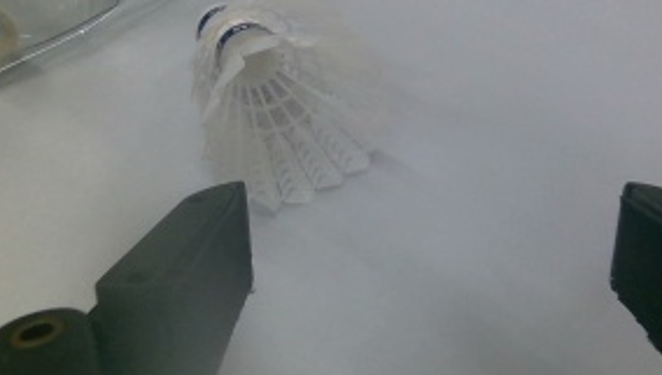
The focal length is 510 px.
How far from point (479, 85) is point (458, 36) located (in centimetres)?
3.4

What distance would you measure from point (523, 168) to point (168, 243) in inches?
5.28

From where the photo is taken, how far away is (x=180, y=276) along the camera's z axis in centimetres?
7.2

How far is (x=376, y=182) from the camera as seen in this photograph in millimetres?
183

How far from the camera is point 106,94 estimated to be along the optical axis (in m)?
0.24

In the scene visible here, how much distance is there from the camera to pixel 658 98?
0.18m

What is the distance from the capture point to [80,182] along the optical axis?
20.7 cm

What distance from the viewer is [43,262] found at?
187 millimetres

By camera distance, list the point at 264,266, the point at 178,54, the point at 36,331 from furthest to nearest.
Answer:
the point at 178,54 → the point at 264,266 → the point at 36,331

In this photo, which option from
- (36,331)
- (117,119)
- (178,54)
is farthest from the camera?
(178,54)

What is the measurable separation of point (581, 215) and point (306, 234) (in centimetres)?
9.3

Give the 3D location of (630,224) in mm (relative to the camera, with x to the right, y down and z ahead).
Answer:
(54, 7, 85)

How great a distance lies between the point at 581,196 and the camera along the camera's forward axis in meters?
0.17

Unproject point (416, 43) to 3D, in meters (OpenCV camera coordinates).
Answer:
(0.039, -0.066, 0.226)

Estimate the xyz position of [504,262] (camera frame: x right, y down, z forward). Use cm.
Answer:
(5.5, 2.4, 15.6)

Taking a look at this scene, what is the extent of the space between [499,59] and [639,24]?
0.07 m

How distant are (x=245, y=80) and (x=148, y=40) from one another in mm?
74

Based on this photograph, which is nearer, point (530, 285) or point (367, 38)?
point (530, 285)

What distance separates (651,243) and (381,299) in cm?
8.9

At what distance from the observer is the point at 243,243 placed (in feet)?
0.32

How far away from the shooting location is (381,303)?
15.6 centimetres

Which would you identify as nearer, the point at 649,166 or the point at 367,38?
the point at 649,166

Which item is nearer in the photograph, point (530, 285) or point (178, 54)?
point (530, 285)
